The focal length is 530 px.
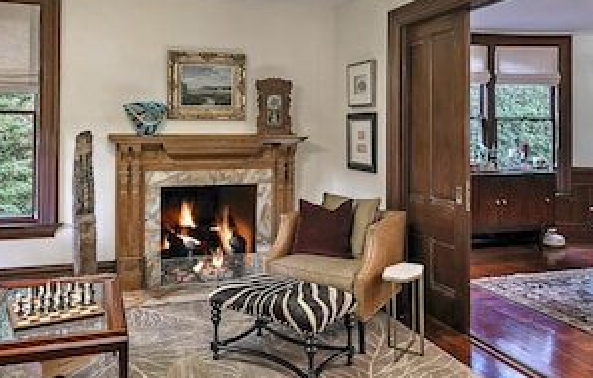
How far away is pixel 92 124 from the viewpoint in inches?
176

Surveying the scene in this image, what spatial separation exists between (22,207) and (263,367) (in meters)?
2.67

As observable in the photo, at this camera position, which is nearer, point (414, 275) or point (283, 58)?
point (414, 275)

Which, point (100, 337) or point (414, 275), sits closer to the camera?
point (100, 337)

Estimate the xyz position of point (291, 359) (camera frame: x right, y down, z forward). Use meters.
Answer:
(-0.05, 1.01, 3.25)

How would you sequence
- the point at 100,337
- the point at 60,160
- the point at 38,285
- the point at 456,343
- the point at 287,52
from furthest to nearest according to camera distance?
the point at 287,52 → the point at 60,160 → the point at 456,343 → the point at 38,285 → the point at 100,337

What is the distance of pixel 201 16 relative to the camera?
4.80m

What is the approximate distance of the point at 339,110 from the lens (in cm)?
523

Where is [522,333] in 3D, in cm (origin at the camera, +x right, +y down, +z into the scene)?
(152, 98, 393)

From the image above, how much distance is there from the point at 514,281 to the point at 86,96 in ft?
14.1

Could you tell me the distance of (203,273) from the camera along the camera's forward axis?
4694 mm

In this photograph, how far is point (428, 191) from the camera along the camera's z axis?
13.4 ft

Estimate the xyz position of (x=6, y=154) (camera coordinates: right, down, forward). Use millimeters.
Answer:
(-2512, -305, 4262)

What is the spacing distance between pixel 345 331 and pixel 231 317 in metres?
0.83

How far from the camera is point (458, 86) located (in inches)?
147

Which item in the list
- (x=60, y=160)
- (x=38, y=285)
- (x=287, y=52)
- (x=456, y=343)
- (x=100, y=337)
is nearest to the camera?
(x=100, y=337)

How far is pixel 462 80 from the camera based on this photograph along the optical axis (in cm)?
370

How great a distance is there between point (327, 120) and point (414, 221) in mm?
1562

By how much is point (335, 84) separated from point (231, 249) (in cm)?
193

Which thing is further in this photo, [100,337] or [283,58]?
[283,58]

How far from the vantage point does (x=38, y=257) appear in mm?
4357

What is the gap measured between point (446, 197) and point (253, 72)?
2.21 meters

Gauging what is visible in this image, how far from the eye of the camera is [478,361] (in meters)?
3.43
